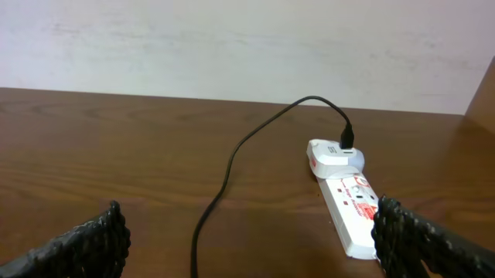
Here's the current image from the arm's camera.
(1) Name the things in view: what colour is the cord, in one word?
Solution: Black
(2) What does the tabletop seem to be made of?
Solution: Brown wood
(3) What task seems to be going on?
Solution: The robot seems to be working with a black cable plugged into a white device on a table.
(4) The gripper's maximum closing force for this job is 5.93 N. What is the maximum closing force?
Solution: The maximum closing force is 5.93 N.
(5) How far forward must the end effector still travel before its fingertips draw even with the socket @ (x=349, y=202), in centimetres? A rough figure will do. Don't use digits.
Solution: seventeen centimetres
